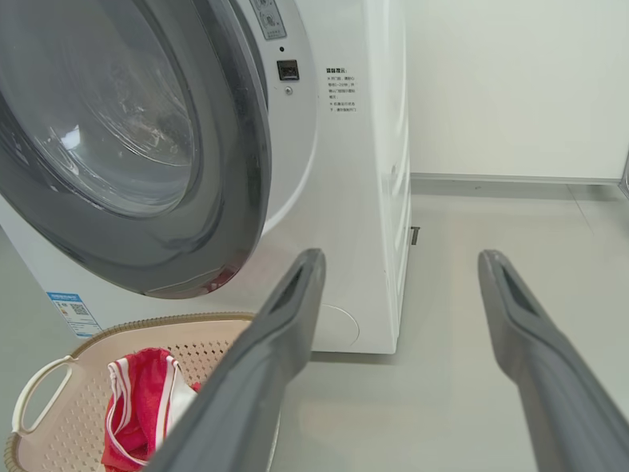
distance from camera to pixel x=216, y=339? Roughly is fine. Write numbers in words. Sixty centimetres
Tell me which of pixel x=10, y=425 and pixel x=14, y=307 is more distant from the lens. Pixel x=14, y=307
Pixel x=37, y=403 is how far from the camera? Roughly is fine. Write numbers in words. Sixty-nine centimetres
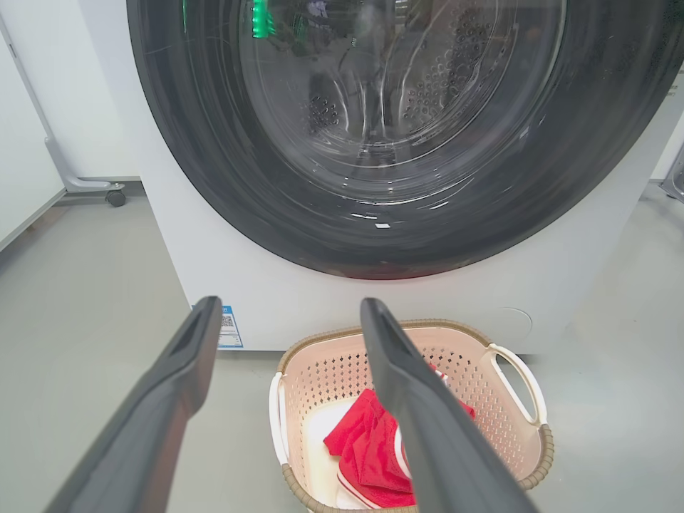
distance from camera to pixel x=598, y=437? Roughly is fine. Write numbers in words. Fifty-one centimetres
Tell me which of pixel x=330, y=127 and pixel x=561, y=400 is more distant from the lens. Pixel x=561, y=400
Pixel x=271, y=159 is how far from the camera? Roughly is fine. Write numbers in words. Thirty-eight centimetres
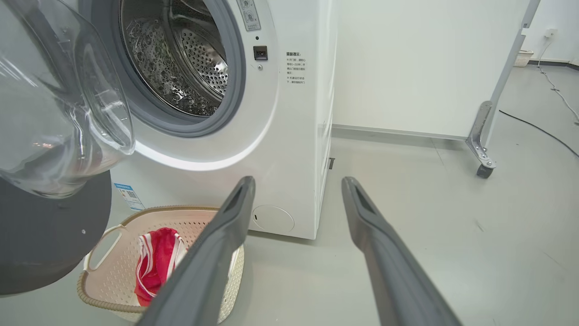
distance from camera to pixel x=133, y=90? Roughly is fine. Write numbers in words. Forty-six centimetres
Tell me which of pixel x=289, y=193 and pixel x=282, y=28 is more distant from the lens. Pixel x=289, y=193
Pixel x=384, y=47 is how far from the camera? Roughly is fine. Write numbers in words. Seventy-six centimetres
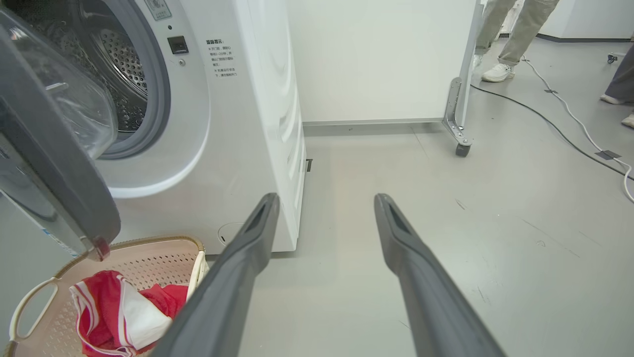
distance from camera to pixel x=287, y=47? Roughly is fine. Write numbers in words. Fifty-seven centimetres
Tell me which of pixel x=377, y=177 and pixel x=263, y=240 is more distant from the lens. Pixel x=377, y=177
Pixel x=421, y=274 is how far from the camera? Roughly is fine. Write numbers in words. Seven centimetres
